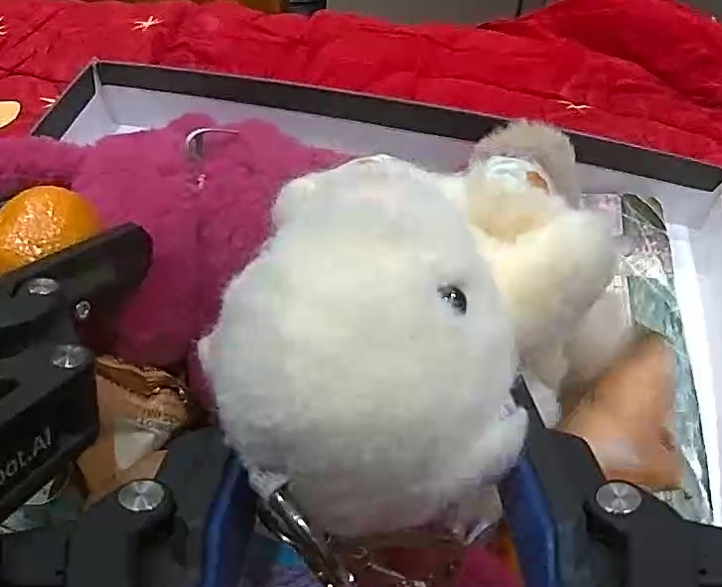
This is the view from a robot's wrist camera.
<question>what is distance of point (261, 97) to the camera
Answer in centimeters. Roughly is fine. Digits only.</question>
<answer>26</answer>
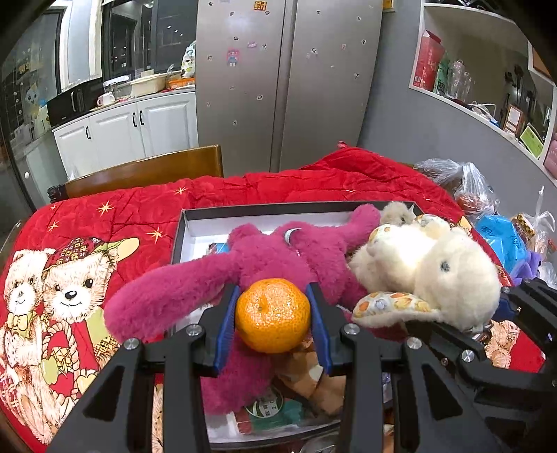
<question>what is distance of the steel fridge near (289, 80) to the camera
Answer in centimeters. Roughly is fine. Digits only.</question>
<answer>82</answer>
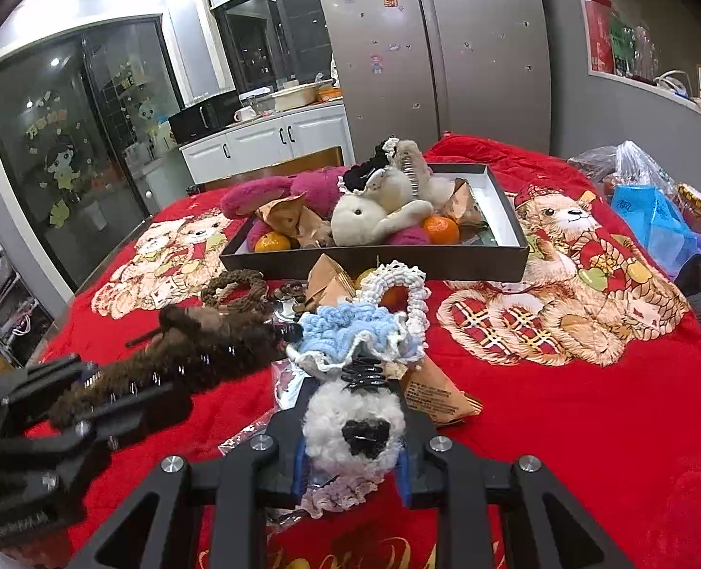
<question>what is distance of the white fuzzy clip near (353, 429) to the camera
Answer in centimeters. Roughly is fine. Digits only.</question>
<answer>7</answer>
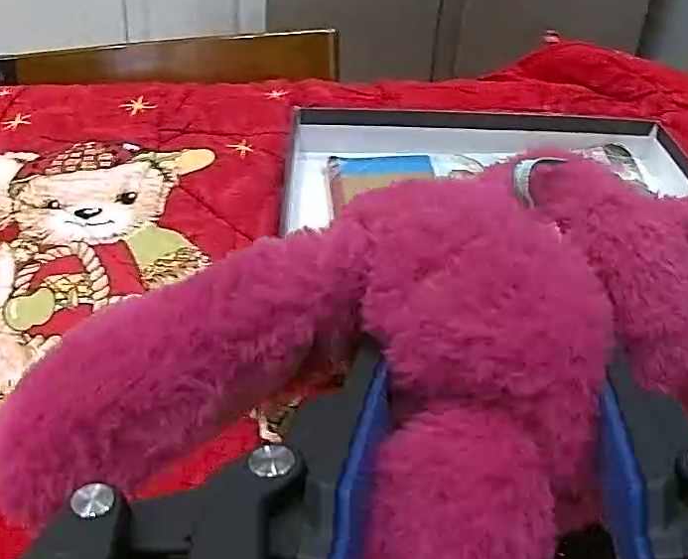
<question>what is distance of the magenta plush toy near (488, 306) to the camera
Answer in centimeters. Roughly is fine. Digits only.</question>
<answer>10</answer>
